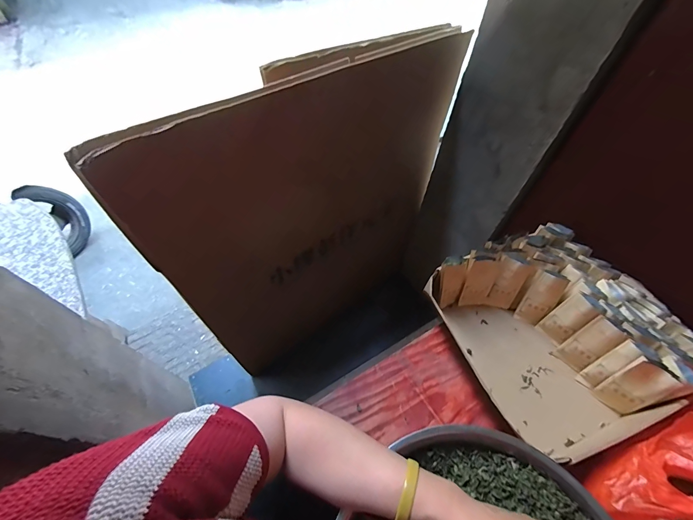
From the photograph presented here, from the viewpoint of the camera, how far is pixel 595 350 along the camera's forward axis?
0.489 m

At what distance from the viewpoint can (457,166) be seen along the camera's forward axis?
789 mm

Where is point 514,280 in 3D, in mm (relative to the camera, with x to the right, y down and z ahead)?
(307, 38, 553)

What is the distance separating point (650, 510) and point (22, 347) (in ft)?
2.548

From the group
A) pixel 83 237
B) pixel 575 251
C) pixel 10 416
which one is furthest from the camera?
pixel 83 237

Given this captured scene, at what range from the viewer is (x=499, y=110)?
24.83 inches

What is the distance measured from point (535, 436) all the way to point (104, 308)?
5.138 ft

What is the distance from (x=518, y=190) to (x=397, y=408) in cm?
51.9

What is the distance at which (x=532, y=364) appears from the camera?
52.9 centimetres

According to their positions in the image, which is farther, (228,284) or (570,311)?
(228,284)

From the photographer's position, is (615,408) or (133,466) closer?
(133,466)

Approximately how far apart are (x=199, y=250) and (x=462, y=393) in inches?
20.97

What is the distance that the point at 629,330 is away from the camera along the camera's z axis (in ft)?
1.526

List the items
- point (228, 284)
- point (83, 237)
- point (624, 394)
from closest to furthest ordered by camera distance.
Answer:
point (624, 394), point (228, 284), point (83, 237)

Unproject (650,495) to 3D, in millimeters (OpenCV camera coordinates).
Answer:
(319, 247, 317)

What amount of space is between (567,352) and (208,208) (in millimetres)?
677

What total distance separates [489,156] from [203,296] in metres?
0.698

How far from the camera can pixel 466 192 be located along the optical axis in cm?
79.9

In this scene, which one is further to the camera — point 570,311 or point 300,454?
point 570,311

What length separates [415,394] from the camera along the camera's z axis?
49.8cm

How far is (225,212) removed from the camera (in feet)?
1.881

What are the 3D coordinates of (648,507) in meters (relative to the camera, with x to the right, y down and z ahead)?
(0.318, 0.260, 0.318)

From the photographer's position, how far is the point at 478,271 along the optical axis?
53.5cm
